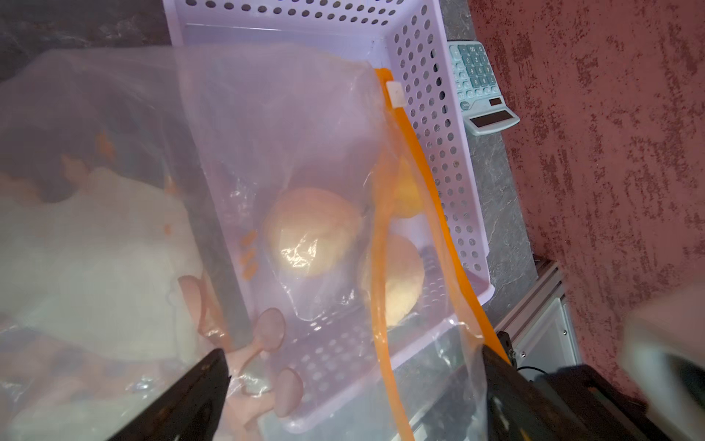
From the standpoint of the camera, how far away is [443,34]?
27.2 cm

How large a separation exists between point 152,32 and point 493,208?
19.33 inches

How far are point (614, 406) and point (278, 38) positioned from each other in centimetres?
35.1

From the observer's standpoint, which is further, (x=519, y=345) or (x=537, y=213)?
(x=537, y=213)

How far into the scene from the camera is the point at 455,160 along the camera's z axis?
0.958 ft

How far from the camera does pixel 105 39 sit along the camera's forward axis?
0.199 meters

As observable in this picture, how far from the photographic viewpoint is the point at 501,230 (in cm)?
43.6

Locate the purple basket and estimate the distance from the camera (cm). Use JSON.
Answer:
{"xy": [430, 114], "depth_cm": 30.5}

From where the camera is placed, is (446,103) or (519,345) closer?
(446,103)

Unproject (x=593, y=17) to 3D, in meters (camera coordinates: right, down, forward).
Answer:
(0.354, -0.275, 0.359)

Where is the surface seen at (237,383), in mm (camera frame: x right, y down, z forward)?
(-84, 115, 185)

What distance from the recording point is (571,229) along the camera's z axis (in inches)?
18.69

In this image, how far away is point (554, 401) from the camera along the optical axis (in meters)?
0.113

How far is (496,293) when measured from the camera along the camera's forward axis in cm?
42.2

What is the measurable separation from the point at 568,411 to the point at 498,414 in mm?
56

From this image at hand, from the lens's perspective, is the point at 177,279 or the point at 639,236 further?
the point at 639,236

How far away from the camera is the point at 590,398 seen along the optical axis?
0.344 feet

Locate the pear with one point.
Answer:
(313, 232)

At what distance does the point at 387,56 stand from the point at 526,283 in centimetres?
44.5
